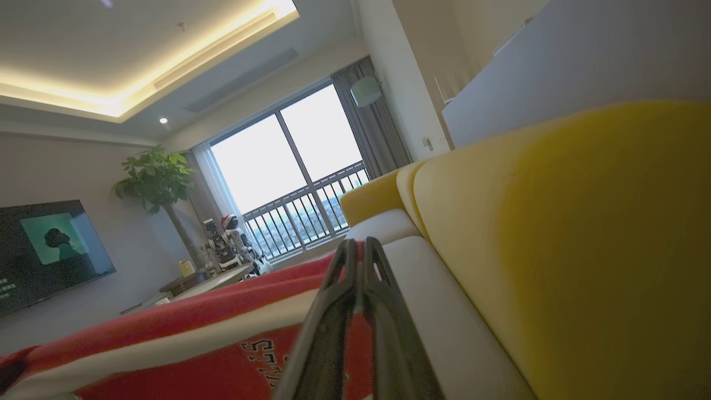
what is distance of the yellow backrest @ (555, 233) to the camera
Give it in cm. 31.9 cm.
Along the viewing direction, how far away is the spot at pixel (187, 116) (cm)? 348.8 cm.
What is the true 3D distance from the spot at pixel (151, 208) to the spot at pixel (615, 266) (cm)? 384.8 cm.
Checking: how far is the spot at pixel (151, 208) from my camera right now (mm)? 3088 mm.
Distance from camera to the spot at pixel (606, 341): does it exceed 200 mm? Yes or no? Yes.
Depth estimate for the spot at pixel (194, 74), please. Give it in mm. 2745 mm.
